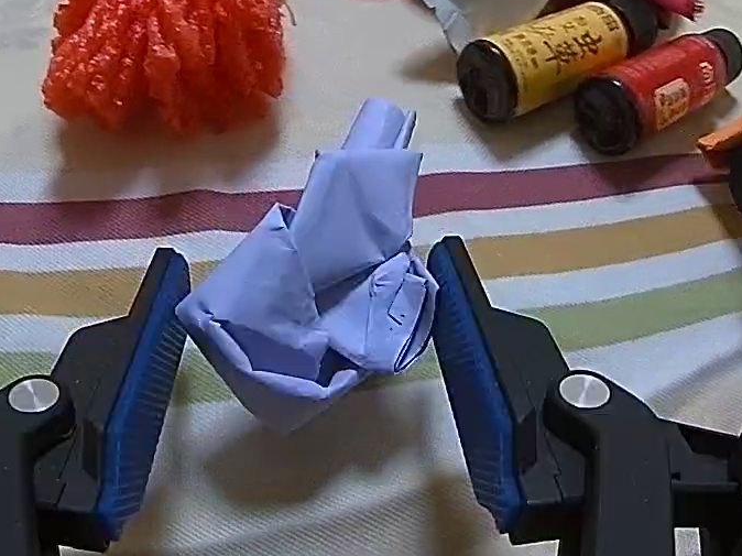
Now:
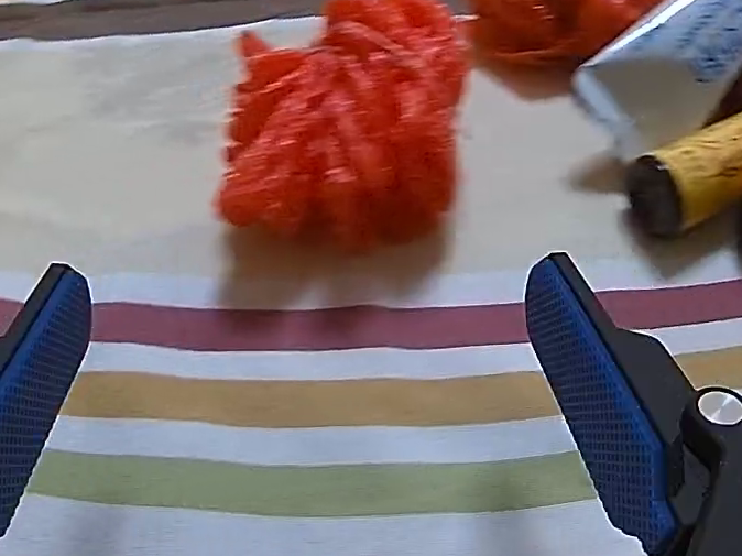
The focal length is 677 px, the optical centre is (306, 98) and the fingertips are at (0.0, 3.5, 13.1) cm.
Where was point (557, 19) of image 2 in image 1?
out of view
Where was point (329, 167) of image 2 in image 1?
[152, 45]
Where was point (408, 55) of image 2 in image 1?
out of view
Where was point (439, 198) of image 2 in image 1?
[267, 81]
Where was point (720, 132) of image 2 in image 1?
[554, 21]
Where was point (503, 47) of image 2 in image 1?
out of view
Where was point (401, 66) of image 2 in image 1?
out of view
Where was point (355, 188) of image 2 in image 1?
[178, 67]
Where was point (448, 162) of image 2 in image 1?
[274, 44]
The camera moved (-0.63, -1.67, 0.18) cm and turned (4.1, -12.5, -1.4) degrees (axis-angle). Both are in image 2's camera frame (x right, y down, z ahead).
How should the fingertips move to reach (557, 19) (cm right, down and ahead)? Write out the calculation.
Same point in image 1: out of view, so can't triangulate
Estimated depth ~ 20.8 cm
Right of the camera ~ 8.1 cm
Down from the camera ~ -2.6 cm
Offset = (right, down, depth) - fingertips = (8.1, -2.6, 20.8) - (0.0, 3.5, 13.1) = (8.1, -6.1, 7.7) cm
Would the fingertips close on that exact spot? no
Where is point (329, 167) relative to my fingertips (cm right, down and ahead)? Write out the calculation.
Same point in image 1: (152, 45)
Lens distortion: small
Corrected for the turn = (152, 45) rotated by (-4.1, 12.5, 1.4) degrees = (303, 93)
Disparity in y = 93 - 167 = -74 px
Pixels from centre = 93 - 98 = -5 px
Depth = (focal length * move down - pixels from centre * move ahead) / disparity = (677 * (-1.67) - (-5) * 0.18) / (-74) = (-1130.59 - (-0.9)) / (-74) = -1129.69 / (-74) = 15.3 cm
Right of the camera = (x - centre x) * depth / focal length = (329 - 306) * 15.3 / 677 = 0.5 cm
Down from the camera = (y - centre y) * depth / focal length = (167 - 98) * 15.3 / 677 = 1.6 cm
Offset = (right, down, depth) - fingertips = (0.5, 1.6, 15.3) - (0.0, 3.5, 13.1) = (0.5, -1.9, 2.2) cm
Would the fingertips close on that exact spot? no
